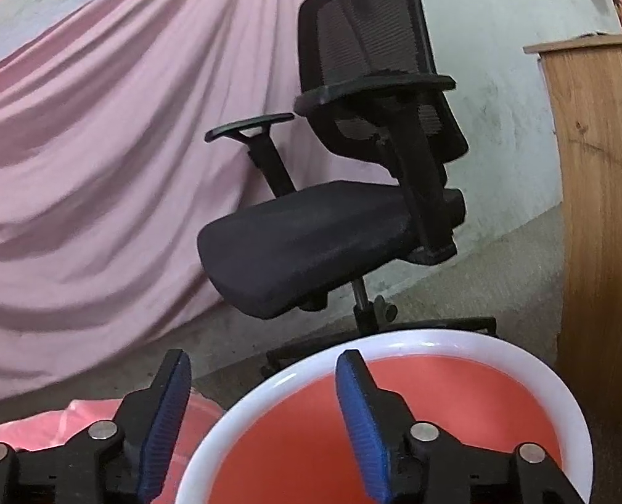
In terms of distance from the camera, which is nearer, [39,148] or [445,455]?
[445,455]

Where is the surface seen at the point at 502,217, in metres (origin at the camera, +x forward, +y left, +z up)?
(1.439, -0.808, 0.145)

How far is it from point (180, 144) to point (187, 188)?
0.392 ft

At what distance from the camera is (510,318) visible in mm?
1009

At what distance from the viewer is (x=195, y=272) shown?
3.236 feet

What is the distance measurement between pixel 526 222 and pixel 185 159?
4.676 feet

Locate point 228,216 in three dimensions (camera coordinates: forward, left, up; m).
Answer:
(0.855, 0.189, 0.081)

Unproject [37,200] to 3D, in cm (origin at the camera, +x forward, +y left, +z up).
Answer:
(81.2, 72.0, 14.5)

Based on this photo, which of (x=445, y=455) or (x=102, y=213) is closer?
(x=445, y=455)

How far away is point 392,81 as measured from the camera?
39.7 cm

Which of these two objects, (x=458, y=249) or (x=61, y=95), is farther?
(x=458, y=249)

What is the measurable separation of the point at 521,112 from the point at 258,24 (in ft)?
3.72

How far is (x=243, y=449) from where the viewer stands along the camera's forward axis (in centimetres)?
27.5

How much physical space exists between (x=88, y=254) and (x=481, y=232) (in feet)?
4.55

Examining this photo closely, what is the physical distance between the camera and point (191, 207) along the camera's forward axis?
0.98 m

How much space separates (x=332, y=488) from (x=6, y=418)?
1.30 metres

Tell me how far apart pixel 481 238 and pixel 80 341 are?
1.47 metres

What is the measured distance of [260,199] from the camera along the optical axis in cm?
99.2

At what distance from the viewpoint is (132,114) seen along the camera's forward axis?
2.842ft

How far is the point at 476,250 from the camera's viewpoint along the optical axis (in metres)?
1.43

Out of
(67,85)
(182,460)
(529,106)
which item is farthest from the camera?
(529,106)

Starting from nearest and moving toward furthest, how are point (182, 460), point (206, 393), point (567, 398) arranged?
point (567, 398)
point (182, 460)
point (206, 393)

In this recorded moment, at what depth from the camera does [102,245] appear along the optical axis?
0.91 metres
